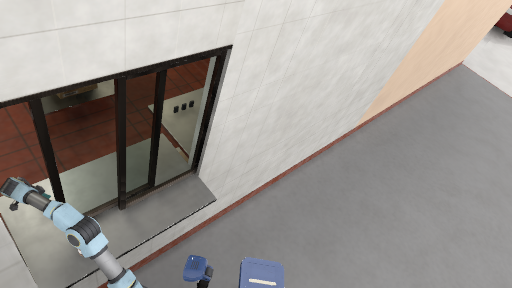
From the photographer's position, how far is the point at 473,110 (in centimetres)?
575.8

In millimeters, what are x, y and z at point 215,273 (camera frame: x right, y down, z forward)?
(-330, 1055, 2779)

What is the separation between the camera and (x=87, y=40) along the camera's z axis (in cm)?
101.2

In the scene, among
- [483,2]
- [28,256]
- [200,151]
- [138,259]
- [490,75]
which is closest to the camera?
[28,256]

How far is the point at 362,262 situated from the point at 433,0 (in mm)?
2418

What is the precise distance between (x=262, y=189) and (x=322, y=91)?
1261mm

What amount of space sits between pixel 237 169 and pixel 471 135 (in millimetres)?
4346

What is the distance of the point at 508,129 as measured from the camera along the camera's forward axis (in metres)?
5.67

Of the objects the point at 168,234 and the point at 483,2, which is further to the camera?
the point at 483,2

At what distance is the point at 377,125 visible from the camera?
4722 mm

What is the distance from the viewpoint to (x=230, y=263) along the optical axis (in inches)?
112.92

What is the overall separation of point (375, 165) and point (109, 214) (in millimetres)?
3230

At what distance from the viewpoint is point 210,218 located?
2.97 metres

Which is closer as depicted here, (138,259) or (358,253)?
(138,259)

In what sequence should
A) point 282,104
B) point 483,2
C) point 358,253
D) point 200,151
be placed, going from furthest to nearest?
point 483,2 → point 358,253 → point 282,104 → point 200,151

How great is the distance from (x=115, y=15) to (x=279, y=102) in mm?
1364

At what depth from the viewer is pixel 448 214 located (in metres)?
3.97

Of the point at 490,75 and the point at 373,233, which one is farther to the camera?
the point at 490,75

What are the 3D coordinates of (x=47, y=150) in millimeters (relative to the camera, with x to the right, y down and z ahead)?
(-791, 25, 1294)

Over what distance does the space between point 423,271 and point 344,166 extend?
1.33 meters

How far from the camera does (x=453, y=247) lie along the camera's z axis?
366.2cm

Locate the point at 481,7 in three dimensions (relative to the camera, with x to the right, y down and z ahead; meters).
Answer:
(2.907, -1.760, 4.397)

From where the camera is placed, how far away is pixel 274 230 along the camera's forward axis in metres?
3.19
